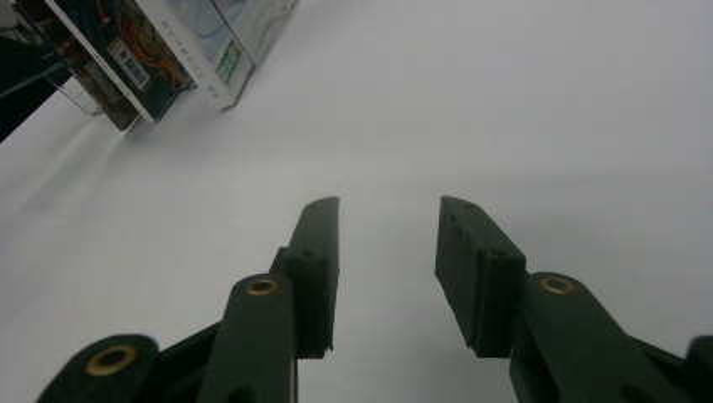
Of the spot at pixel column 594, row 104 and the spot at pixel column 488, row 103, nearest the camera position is the spot at pixel column 594, row 104.
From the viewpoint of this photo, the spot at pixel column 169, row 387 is 6.0 cm away.
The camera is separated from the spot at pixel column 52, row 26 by 26.2 cm.
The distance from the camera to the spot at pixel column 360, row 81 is 24.6 cm.
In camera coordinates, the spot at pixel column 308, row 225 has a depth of 8.8 cm.
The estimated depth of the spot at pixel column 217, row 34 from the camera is 27.6 cm.
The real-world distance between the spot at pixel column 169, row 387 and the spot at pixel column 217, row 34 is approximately 27.8 cm.
